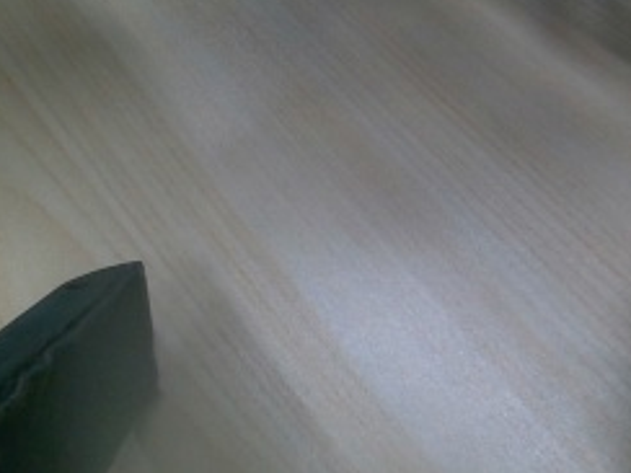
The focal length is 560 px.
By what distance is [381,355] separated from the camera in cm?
9.9

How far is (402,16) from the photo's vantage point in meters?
0.14

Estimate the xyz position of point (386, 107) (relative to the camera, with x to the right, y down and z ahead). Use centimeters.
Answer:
(1.6, -2.9, 12.5)

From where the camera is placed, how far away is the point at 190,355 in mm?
103

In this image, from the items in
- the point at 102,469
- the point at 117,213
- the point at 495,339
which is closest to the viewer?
the point at 102,469

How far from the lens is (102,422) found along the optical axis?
7.4cm

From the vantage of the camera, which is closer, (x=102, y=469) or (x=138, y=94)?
(x=102, y=469)

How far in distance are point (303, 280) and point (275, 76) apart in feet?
0.17

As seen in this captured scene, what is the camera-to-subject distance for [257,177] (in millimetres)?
120

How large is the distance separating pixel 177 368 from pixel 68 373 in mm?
36

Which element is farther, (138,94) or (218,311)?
(138,94)

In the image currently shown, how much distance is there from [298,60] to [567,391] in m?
0.09

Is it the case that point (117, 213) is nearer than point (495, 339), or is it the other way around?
point (495, 339)

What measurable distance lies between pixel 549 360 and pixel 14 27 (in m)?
0.15

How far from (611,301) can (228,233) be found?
0.07 m

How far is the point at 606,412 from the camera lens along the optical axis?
9.0 cm

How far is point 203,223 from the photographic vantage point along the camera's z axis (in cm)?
11.6

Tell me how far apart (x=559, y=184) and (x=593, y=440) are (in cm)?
5.0

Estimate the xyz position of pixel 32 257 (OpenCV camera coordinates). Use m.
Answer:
(-0.055, 0.004, 0.116)

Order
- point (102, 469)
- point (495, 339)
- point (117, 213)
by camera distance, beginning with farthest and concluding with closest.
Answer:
point (117, 213)
point (495, 339)
point (102, 469)

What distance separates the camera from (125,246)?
0.12 meters

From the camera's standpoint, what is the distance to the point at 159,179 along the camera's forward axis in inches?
4.79

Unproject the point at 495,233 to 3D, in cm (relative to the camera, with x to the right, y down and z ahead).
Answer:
(3.5, 0.0, 10.8)
